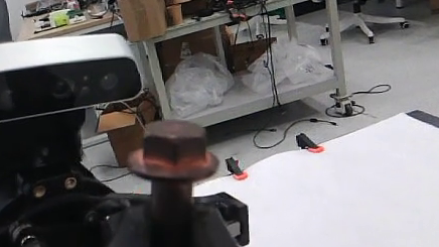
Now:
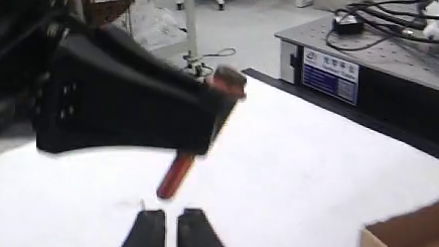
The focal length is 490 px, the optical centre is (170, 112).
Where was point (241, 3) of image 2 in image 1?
[393, 35]
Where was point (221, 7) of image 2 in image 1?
[370, 40]
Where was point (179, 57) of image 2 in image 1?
[326, 96]
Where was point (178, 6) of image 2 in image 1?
[322, 42]
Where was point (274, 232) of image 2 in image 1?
out of view
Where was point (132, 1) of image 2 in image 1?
[273, 40]
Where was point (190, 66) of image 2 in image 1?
[339, 104]
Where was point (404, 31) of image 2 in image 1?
out of view
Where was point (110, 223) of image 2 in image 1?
out of view
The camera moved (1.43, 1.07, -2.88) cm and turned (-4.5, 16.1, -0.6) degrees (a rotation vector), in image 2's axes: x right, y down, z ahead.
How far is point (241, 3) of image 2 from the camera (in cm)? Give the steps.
In image 1: (393, 35)
Lens distortion: small
Corrected for the turn = (393, 35) rotated by (4.5, -16.1, 0.6) degrees = (245, 4)
Shift in x = 245 - 241 = 4 px, too small to triangulate
Estimated depth: about 388.9 cm
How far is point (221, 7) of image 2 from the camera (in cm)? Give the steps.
In image 1: (370, 40)
Lens distortion: small
Corrected for the turn = (370, 40) rotated by (4.5, -16.1, 0.6) degrees = (225, 8)
Shift in x = 225 - 221 = 4 px, too small to triangulate
Estimated depth: about 382.0 cm
